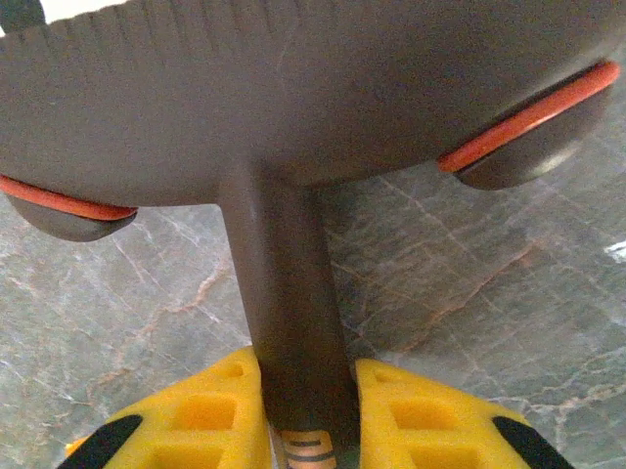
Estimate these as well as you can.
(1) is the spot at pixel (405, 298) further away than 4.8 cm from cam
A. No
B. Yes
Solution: B.
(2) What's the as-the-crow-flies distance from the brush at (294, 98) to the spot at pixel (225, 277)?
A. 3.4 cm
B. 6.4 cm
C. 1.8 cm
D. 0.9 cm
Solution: B.
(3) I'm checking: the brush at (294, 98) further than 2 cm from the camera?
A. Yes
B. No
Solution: A.
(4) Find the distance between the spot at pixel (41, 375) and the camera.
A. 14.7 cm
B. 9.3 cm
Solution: A.
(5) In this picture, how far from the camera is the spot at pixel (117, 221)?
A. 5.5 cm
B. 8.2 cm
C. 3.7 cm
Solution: B.
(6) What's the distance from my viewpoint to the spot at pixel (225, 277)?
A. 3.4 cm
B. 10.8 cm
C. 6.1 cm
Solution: B.
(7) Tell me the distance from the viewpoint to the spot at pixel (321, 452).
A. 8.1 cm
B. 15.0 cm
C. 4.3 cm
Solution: A.
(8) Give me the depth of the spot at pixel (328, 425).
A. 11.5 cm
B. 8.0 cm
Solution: B.
